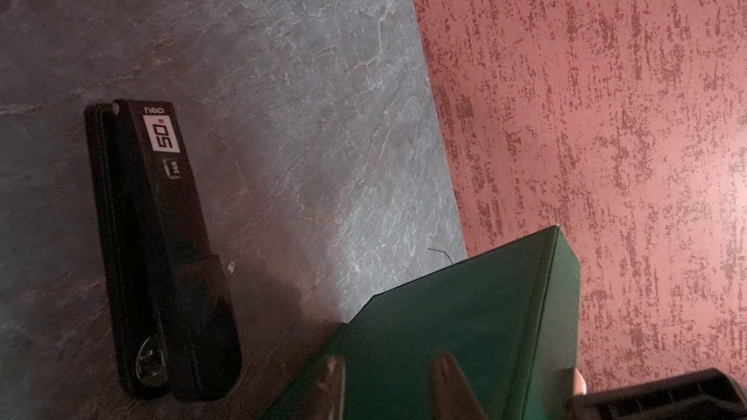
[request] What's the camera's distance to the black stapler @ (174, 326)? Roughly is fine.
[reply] It's 17 cm away.
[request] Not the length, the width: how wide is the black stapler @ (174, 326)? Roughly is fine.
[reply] That'd be about 6 cm.
